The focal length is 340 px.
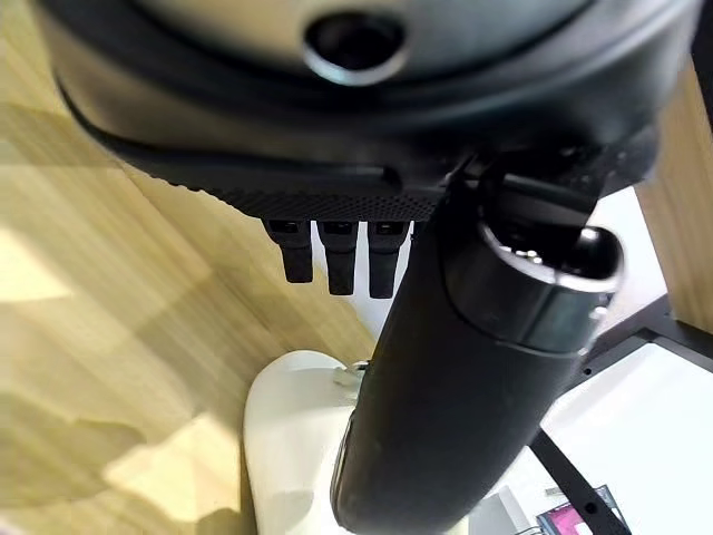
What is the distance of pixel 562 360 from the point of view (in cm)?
6.1

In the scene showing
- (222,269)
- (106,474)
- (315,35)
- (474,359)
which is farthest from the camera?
(222,269)

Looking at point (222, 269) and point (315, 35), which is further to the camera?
point (222, 269)

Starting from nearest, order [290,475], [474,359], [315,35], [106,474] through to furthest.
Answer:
[315,35] → [474,359] → [106,474] → [290,475]

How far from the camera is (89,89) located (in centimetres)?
4.9

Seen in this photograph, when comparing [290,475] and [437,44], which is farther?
[290,475]

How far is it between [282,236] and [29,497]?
0.110m

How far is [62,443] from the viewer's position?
0.367ft

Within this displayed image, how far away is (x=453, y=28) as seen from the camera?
0.134 feet

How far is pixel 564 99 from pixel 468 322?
0.118ft

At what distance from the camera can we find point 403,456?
79 mm

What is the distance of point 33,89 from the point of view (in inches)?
7.31

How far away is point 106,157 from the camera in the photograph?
8.60 inches

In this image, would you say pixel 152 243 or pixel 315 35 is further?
pixel 152 243

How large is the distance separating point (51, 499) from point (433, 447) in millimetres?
118

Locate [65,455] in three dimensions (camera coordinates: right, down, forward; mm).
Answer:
(-101, 57, 111)

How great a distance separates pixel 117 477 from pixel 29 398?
0.133 feet

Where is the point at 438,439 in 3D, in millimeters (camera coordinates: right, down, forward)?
(14, 34, 74)

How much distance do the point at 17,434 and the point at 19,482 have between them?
0.046 ft

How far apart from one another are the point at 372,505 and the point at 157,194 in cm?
25.5

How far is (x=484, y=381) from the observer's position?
0.211 ft

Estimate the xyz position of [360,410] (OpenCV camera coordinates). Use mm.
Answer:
(-3, 33, 86)

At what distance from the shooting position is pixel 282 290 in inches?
13.51
